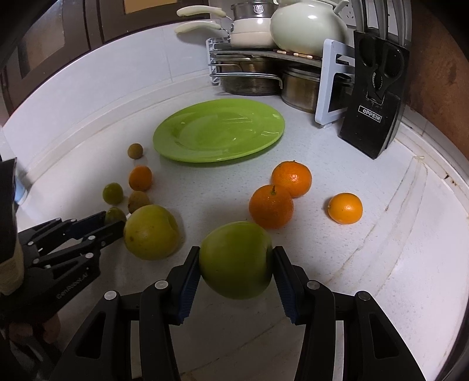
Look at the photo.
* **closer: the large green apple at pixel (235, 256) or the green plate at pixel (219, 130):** the large green apple
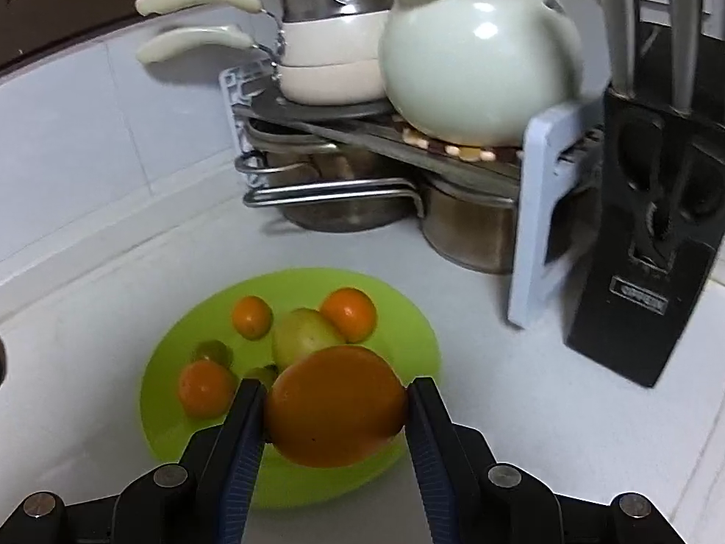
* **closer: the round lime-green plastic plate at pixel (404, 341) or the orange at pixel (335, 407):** the orange
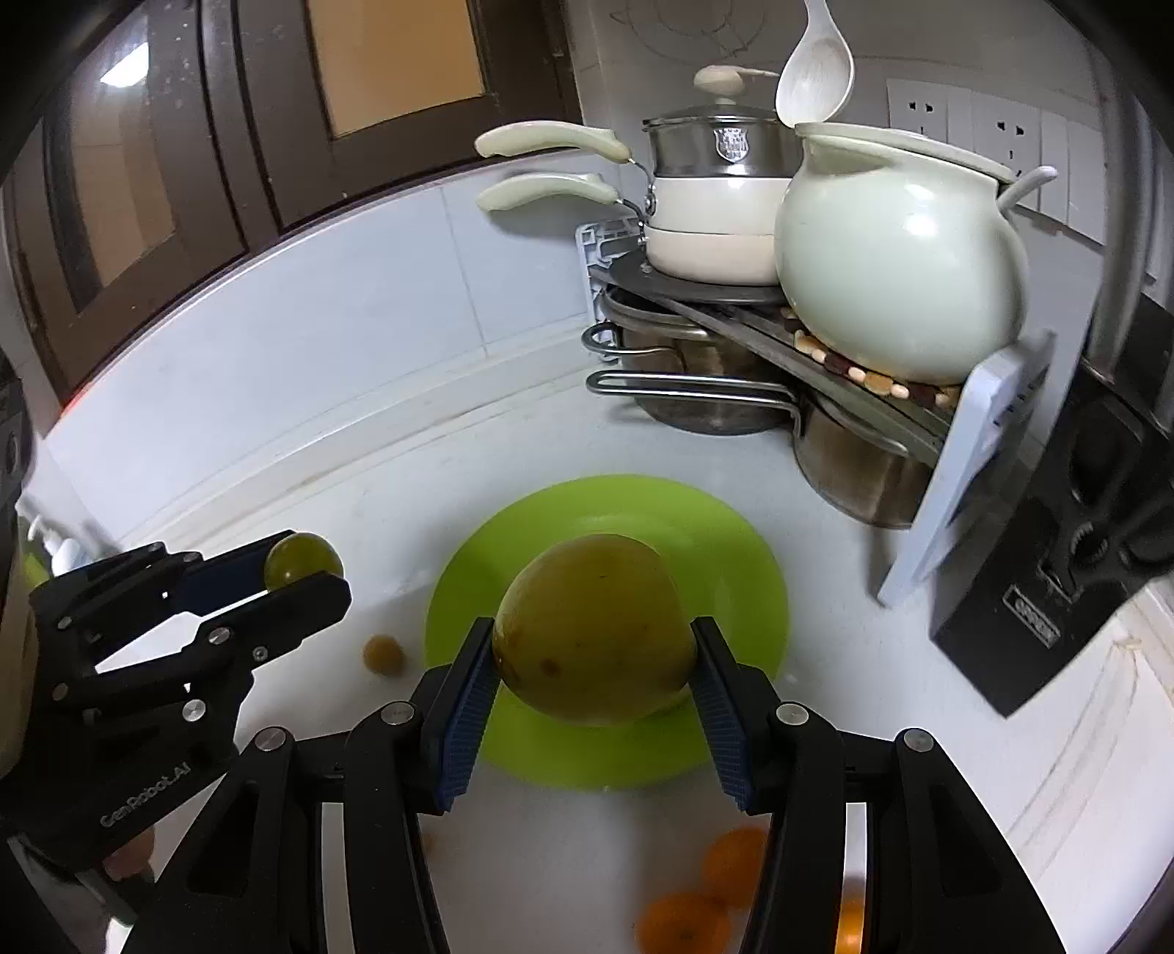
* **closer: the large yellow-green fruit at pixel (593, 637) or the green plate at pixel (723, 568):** the large yellow-green fruit
